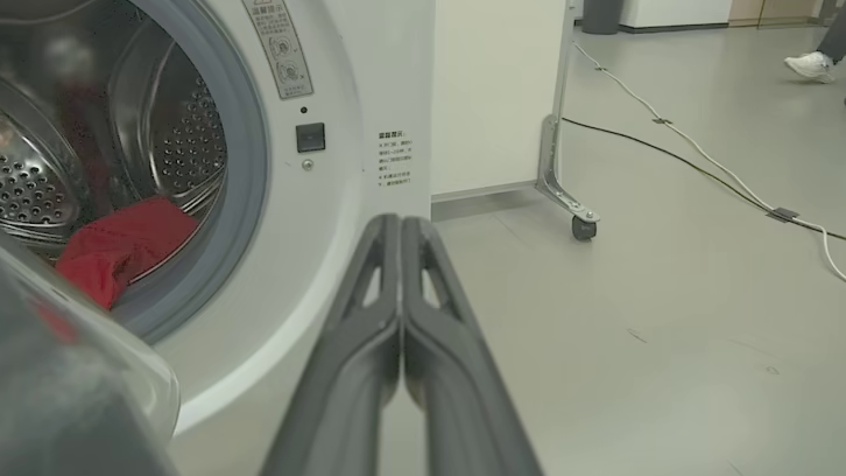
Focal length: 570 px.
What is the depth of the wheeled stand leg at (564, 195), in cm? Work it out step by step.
Real size: about 24.5 cm
Edges: (540, 138), (583, 239)
Apparent size = sqrt((583 - 540)^2 + (239 - 138)^2) = 110 px
Depth = focal length * real size / apparent size = 570 * 24.5 / 110 = 127.0 cm
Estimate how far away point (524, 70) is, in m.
1.18
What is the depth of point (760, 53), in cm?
304.1
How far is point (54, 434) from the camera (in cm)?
7.7
